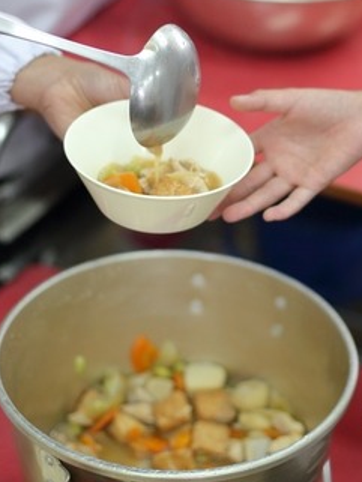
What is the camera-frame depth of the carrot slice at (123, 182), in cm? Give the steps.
Edge pixels: (102, 180), (143, 192)
Actual size across the line of sight ≈ 3.7 cm
Size in the image = √((143 - 102)² + (192 - 180)²) = 43 px
Focal length ≈ 1070 px
Depth = focal length · actual size / size in the image = 1070 · 3.7 / 43 = 92.1 cm
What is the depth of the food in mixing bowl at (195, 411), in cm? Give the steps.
Edge pixels: (97, 378), (288, 447)
Actual size across the line of sight ≈ 20.6 cm
Size in the image = √((288 - 97)² + (447 - 378)²) = 203 px
Depth = focal length · actual size / size in the image = 1070 · 20.6 / 203 = 108.6 cm
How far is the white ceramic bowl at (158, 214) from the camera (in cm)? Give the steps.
Edge pixels: (63, 152), (254, 152)
Actual size across the line of sight ≈ 17.2 cm
Size in the image = 254 - 63 = 191 px
Depth = focal length · actual size / size in the image = 1070 · 17.2 / 191 = 96.4 cm
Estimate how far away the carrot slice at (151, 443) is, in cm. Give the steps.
Edge pixels: (130, 442), (167, 447)
Actual size across the line of sight ≈ 3.7 cm
Size in the image = √((167 - 130)² + (447 - 442)²) = 37 px
Depth = focal length · actual size / size in the image = 1070 · 3.7 / 37 = 107.0 cm
